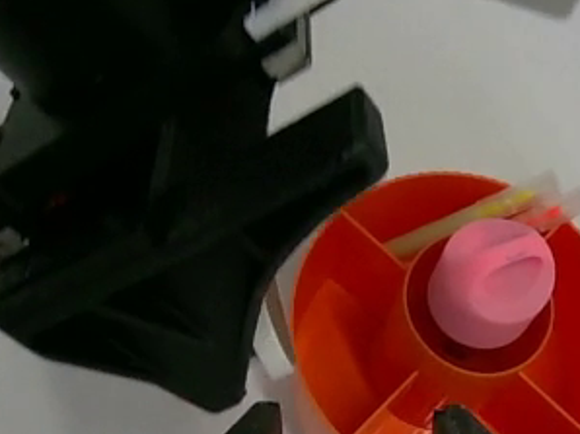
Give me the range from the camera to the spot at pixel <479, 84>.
About 19.5in from the camera.
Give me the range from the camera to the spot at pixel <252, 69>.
About 6.5in from the camera.
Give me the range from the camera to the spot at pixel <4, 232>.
About 7.2in from the camera.
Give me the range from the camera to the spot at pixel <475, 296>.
About 10.3in from the camera.
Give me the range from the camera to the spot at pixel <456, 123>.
About 18.9in from the camera.
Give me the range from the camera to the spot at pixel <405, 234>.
About 14.4in from the camera.
